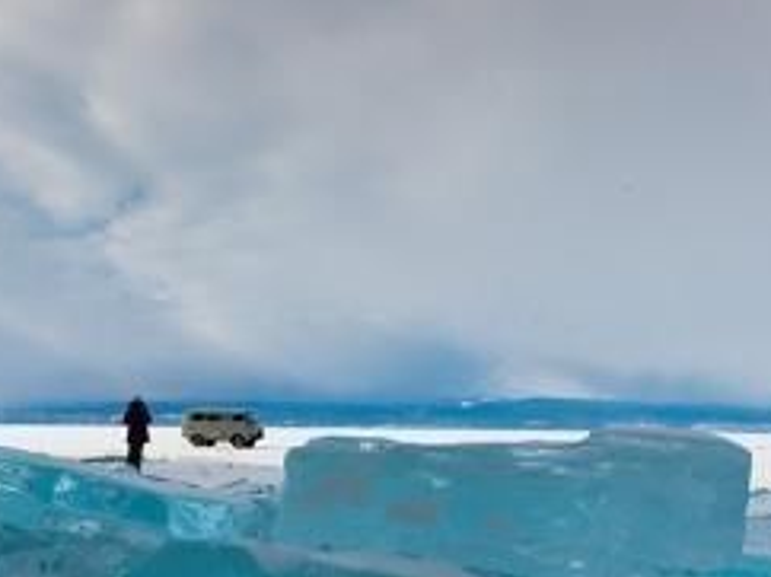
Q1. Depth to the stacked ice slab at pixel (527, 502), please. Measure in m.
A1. About 3.27m.

